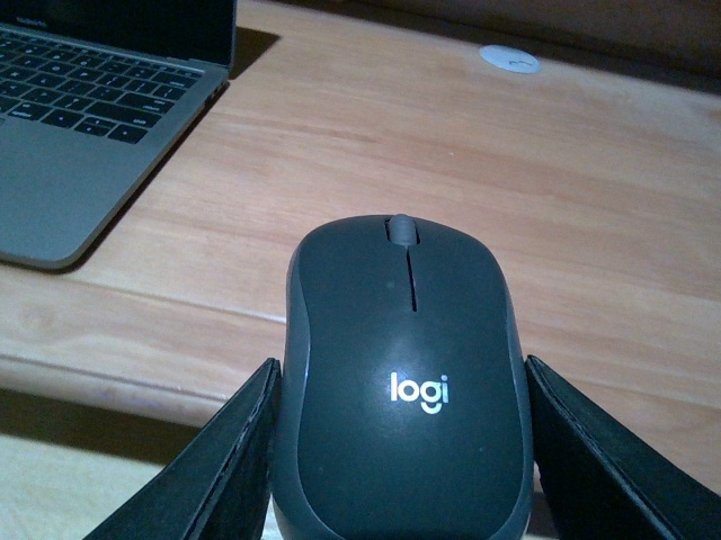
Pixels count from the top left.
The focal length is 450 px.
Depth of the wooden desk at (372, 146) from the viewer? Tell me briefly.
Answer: About 30.6 cm.
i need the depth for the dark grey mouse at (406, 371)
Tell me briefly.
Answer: 8.7 cm or so.
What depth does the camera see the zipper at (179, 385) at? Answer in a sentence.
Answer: I don't see any zipper in this image.
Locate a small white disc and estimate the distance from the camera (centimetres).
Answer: (509, 60), 46.9 cm
